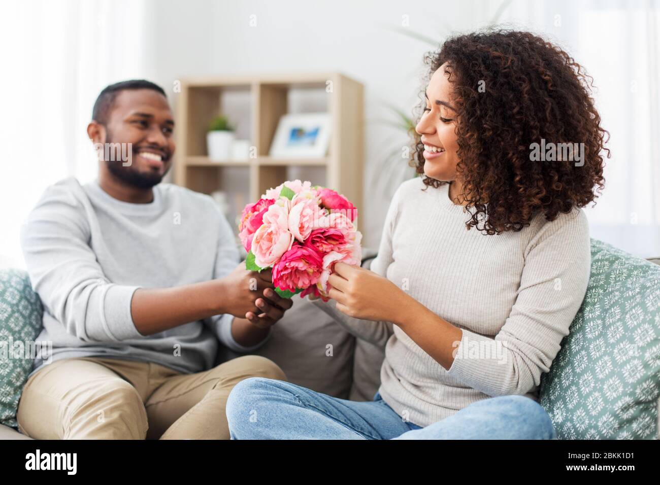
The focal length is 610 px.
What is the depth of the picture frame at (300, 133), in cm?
338.1
